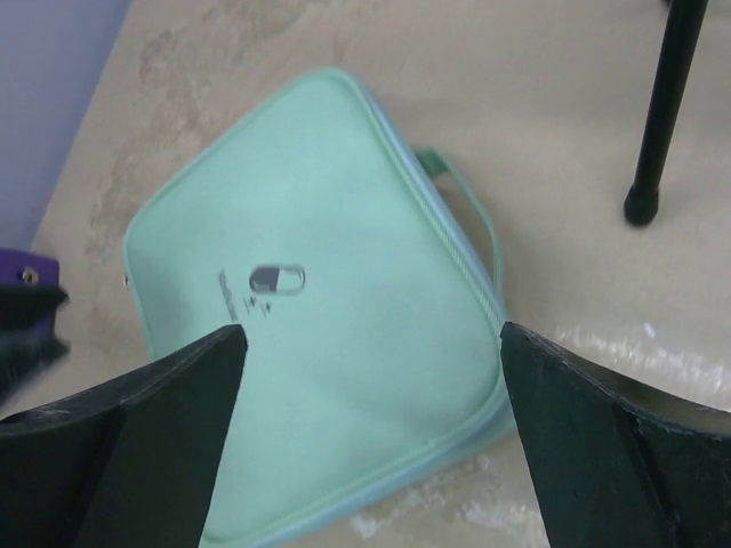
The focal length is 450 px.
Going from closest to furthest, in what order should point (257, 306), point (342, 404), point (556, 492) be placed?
point (556, 492) < point (342, 404) < point (257, 306)

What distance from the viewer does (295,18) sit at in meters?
0.456

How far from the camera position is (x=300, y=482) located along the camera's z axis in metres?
0.233

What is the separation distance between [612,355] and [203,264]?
0.868 feet

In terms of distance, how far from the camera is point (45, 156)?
1.983ft

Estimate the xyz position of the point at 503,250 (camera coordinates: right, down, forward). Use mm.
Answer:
(89, -21, 312)

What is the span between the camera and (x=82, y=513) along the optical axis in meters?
0.068

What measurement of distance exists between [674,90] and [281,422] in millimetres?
256

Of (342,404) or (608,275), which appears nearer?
(342,404)

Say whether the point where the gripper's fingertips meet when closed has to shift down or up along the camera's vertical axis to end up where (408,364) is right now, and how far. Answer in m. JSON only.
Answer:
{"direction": "down", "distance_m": 0.024}

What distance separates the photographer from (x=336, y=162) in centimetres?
27.1

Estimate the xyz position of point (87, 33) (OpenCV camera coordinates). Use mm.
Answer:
(-398, -343, 614)

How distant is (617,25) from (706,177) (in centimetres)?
12.8

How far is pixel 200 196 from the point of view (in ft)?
1.036

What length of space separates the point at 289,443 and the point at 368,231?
0.404 feet

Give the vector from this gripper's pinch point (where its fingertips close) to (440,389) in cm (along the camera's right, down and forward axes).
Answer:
(3.3, 3.4, 6.5)

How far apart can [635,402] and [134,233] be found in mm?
351

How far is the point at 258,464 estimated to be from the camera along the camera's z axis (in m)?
0.246

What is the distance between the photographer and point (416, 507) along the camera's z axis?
0.298 meters

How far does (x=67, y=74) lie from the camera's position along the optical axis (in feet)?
1.988

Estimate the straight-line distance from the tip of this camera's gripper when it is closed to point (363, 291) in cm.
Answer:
9.4

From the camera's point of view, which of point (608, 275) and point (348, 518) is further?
point (348, 518)

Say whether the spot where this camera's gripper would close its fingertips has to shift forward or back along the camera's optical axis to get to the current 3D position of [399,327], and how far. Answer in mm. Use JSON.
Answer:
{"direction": "forward", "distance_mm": 81}

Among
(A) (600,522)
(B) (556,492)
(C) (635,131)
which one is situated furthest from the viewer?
(C) (635,131)

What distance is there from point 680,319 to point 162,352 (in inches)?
12.68

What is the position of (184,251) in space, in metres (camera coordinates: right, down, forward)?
(-0.131, -0.020, 0.309)

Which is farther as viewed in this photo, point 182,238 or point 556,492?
point 182,238
